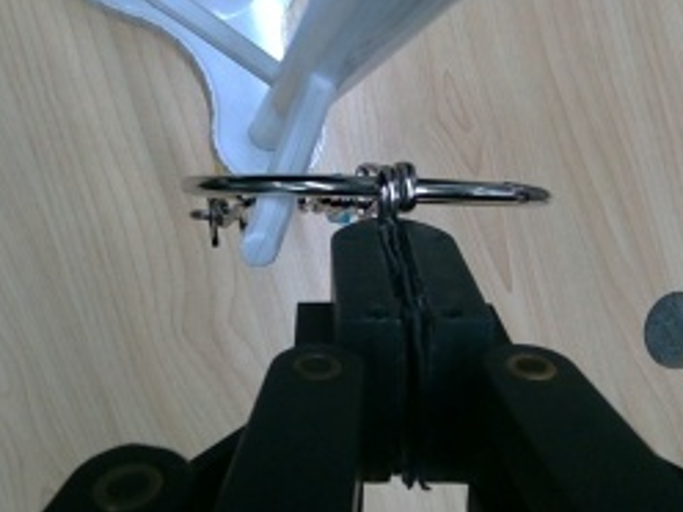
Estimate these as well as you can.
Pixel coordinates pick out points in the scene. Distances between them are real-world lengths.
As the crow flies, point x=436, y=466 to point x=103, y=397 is 27.1 centimeters.
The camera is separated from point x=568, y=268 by 36.3 centimeters.
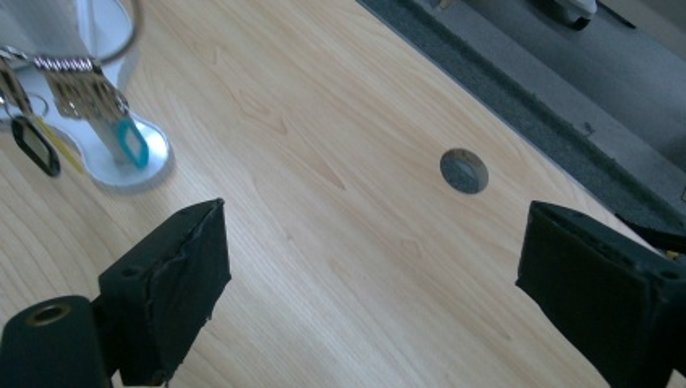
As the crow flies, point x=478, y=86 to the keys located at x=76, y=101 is 122.5 centimeters.
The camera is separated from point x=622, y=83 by 136.9 centimeters.
